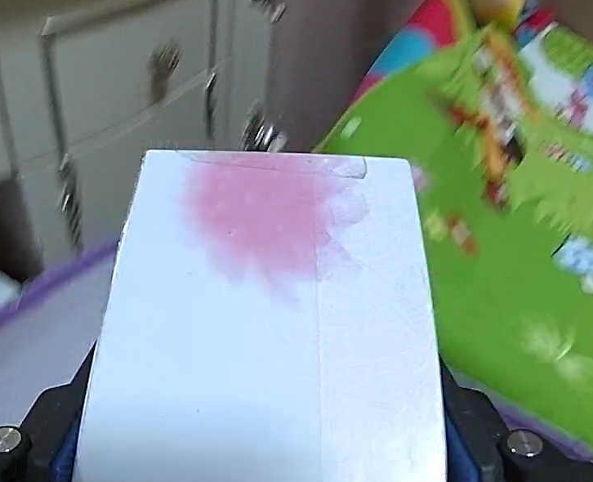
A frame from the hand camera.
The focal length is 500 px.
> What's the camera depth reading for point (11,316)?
27.3 centimeters
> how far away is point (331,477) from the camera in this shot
8.1 centimeters
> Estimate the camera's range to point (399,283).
10.6 centimeters
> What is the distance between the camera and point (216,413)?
8.7 centimeters
